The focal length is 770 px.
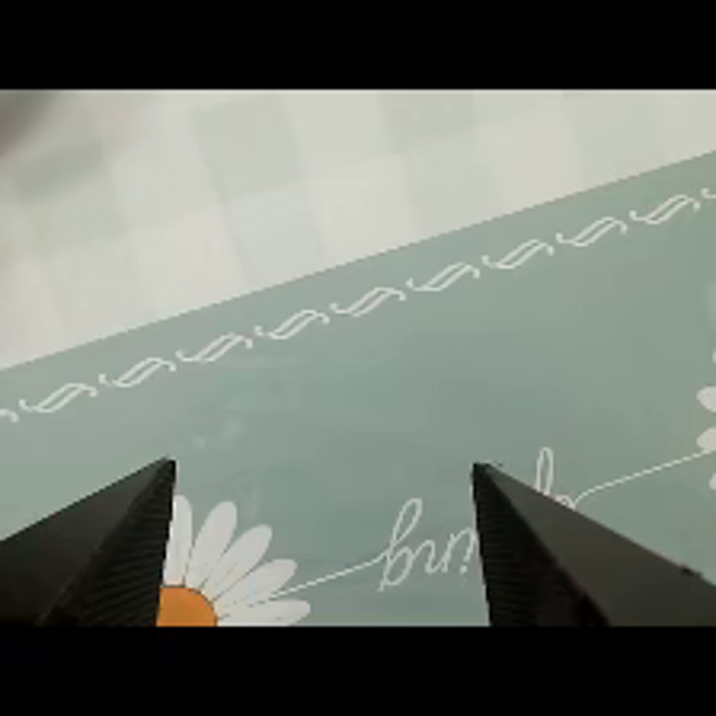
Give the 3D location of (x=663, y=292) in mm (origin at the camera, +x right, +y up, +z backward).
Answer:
(148, 35, -345)

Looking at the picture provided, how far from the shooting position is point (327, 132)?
324 millimetres

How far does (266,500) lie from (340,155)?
0.153 m

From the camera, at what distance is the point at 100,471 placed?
33.0 centimetres

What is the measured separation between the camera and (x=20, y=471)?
0.327 m

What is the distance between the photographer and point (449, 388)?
34.1 centimetres

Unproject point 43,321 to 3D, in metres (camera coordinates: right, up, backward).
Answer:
(-0.122, 0.021, -0.322)

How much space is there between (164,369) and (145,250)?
51 mm

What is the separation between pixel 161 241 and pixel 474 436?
161 millimetres

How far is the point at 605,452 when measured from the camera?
350 millimetres

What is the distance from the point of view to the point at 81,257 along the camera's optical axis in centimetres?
32.1

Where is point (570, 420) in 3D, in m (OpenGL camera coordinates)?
(0.107, -0.023, -0.347)

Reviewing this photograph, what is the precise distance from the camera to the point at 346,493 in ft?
1.119

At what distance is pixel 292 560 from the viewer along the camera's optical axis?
342 mm

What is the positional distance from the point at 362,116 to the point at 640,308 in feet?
0.493

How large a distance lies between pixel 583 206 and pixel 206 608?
0.244 m

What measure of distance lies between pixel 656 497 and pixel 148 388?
0.773 feet

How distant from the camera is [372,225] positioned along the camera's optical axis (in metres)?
0.330
